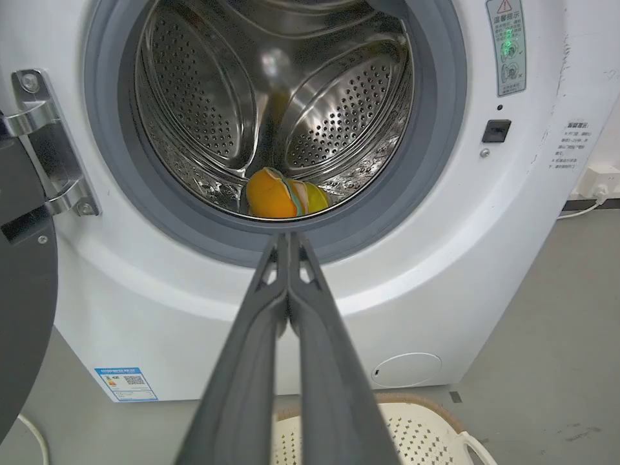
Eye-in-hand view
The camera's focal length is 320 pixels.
What's the z-distance of pixel (77,413) from the camera? Measure in centimetres. Tell me briefly.
=> About 53.5 centimeters.
Along the viewing direction, how far away is pixel (344,107)? Measure in centimetres. Tell me briefly.
=> 63.5 centimeters or so.
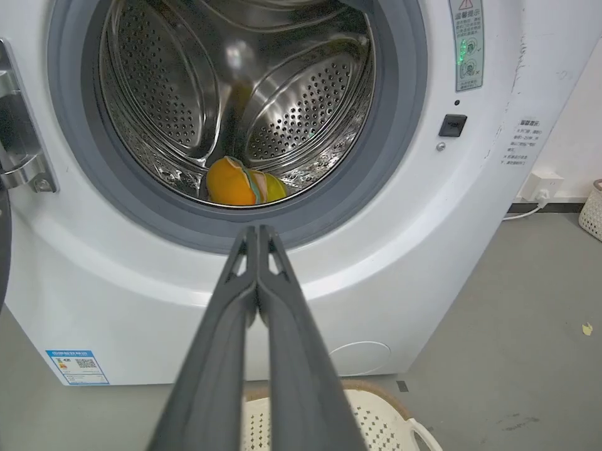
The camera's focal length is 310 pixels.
What's the z-distance of pixel (594,420) from the camera? Measure in centimetres. Tell me briefly.
=> About 58.9 centimeters.
Along the viewing direction, how far away is pixel (580,386)? Measure in centimetres. Tell me briefly.
=> 64.3 centimeters or so.
